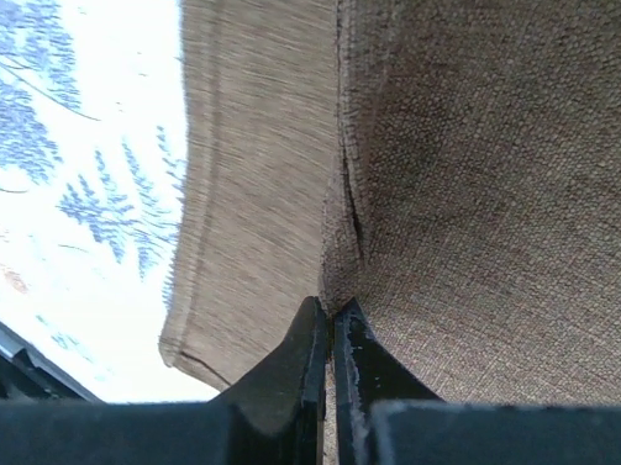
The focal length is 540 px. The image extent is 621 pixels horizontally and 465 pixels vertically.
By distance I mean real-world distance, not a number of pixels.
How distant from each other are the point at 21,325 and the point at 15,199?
0.389 ft

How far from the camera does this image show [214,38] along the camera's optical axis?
0.474ft

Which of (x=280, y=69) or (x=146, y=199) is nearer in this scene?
(x=280, y=69)

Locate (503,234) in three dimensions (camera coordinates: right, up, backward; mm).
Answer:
(45, -1, -122)

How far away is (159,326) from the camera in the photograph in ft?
0.802

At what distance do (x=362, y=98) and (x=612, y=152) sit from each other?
0.050m

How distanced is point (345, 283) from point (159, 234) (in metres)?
0.092

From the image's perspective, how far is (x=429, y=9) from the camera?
0.327ft

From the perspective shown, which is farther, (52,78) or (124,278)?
(124,278)

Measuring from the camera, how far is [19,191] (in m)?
0.243

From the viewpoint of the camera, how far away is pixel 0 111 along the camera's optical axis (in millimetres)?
216

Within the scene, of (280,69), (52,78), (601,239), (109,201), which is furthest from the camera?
(109,201)

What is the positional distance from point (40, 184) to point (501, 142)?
19.6cm

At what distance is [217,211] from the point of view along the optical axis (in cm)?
18.0

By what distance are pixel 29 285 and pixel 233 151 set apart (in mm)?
193

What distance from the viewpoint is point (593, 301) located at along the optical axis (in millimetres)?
117

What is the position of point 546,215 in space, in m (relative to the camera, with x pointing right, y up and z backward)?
(0.051, 0.004, -0.114)

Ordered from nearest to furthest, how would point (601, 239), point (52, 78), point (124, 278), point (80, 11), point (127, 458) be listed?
point (127, 458) → point (601, 239) → point (80, 11) → point (52, 78) → point (124, 278)

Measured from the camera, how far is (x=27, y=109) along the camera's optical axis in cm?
20.6

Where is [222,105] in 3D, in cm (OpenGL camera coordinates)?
(-2.5, 3.6, -15.5)

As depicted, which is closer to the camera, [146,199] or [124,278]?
[146,199]

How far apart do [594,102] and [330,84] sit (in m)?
0.058

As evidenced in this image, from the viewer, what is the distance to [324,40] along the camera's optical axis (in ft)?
0.401
